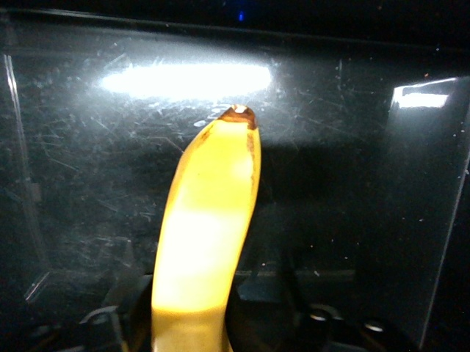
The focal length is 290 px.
[request] For the gripper to line up with the banana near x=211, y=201, what vertical move in the gripper's frame is needed?
[reply] 5.9 centimetres up
[request] what is distance of the banana to the camera
[reply] 10.6 centimetres
